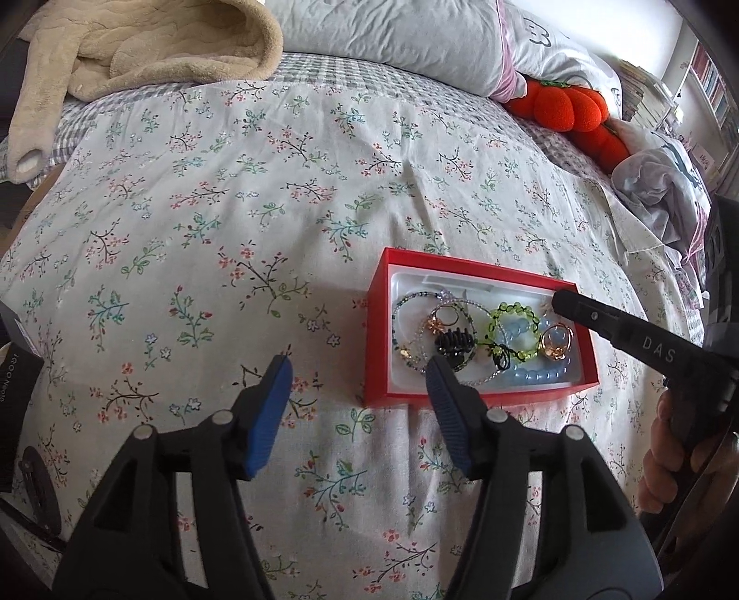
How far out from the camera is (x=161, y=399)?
14.5 centimetres

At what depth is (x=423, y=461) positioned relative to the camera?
0.553 ft

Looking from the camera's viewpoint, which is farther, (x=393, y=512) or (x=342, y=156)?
(x=342, y=156)

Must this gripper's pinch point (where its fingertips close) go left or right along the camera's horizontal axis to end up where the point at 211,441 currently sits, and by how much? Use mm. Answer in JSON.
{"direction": "left", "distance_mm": 41}

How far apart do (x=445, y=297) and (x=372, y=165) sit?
211 millimetres

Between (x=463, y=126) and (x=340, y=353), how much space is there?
0.379m

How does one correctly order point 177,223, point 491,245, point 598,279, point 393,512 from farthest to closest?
1. point 598,279
2. point 491,245
3. point 177,223
4. point 393,512

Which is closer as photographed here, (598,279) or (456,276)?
(456,276)

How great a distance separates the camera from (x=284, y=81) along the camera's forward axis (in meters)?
0.323

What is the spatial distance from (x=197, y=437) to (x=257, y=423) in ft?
0.064

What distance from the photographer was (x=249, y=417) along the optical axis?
0.078 metres

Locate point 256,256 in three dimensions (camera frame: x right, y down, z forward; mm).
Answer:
(-81, -27, 218)

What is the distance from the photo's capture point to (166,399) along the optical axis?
14.6cm

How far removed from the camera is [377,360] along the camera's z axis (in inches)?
6.20

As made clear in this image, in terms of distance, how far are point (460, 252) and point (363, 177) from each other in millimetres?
145

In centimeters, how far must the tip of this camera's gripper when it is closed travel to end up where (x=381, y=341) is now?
2.8

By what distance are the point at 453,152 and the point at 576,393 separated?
1.120ft

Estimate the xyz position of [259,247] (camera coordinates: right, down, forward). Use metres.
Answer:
(-0.080, -0.036, 0.223)

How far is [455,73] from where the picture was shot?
1.570ft

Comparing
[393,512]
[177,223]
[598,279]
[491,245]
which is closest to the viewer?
[393,512]

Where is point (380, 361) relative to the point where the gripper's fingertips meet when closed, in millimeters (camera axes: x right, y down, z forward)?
(13, 4, 21)

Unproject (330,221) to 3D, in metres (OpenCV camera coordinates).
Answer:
(-0.023, -0.060, 0.243)

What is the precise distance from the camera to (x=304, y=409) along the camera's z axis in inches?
6.67

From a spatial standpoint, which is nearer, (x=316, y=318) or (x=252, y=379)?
(x=252, y=379)

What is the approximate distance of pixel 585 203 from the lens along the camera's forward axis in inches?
15.69

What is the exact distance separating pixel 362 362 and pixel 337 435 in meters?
0.055

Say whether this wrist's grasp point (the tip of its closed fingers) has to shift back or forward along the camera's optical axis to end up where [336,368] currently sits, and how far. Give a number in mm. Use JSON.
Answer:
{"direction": "forward", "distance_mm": 59}
